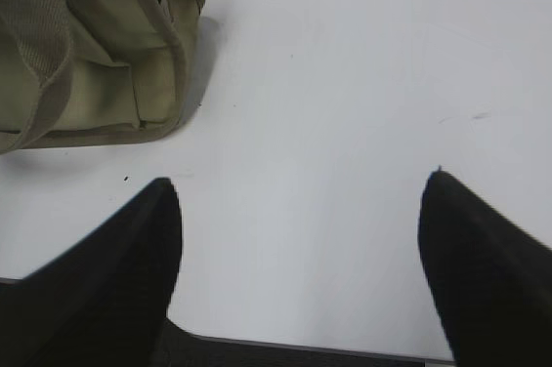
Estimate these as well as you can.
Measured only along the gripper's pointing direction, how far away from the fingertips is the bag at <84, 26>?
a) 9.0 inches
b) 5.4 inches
a)
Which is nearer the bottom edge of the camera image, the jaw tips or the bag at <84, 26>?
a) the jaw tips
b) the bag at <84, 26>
a)
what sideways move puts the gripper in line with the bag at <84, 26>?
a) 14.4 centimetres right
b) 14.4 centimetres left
b)
